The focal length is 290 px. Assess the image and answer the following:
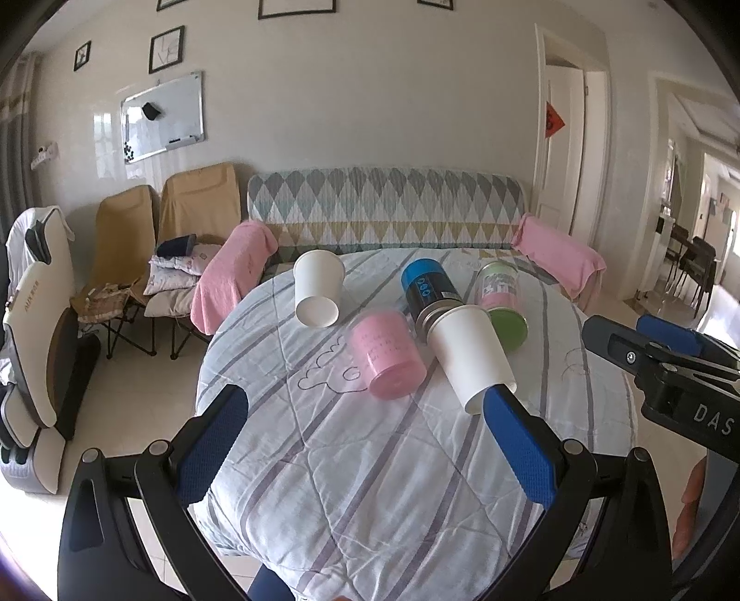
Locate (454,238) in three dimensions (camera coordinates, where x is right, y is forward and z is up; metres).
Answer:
(0.488, 1.446, 0.353)

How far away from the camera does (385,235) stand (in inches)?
54.64

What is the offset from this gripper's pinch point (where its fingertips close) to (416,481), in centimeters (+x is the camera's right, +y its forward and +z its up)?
(3.9, 5.0, -9.8)

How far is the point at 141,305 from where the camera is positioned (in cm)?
106.8

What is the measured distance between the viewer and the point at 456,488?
172 millimetres

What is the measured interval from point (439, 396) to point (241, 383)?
19.7cm

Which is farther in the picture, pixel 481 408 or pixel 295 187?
pixel 295 187

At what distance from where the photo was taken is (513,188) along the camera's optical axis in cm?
144.5

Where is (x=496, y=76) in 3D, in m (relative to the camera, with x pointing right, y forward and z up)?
(0.818, 1.183, 1.410)

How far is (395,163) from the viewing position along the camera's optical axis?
142.7 cm

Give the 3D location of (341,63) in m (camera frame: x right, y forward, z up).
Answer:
(-0.119, 1.085, 1.261)

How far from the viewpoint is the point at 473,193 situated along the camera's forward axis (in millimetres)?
1402

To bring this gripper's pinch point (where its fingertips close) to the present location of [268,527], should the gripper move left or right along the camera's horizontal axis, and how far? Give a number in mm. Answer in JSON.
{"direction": "left", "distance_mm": 68}

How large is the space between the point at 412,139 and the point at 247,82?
37.77 inches

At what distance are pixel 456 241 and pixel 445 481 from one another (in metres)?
1.426

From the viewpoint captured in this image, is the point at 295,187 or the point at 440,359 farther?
the point at 295,187

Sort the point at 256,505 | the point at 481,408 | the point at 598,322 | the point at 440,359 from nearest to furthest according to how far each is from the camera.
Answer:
the point at 598,322
the point at 256,505
the point at 481,408
the point at 440,359

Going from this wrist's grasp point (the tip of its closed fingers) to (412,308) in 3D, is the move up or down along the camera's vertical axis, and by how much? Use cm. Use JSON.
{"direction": "up", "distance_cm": 3.1}

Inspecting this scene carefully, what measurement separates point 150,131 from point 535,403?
194.5 centimetres

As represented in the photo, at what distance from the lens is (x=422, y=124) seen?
52.24 inches

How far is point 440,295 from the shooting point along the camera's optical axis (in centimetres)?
30.4

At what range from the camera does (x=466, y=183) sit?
1.402m

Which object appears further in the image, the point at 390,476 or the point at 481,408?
the point at 481,408

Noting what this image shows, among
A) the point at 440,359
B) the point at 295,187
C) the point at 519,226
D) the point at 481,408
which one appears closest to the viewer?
the point at 481,408

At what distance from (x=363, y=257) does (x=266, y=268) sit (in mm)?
896

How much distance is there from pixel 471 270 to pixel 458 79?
1.472 meters

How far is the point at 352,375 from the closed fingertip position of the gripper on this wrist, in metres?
0.154
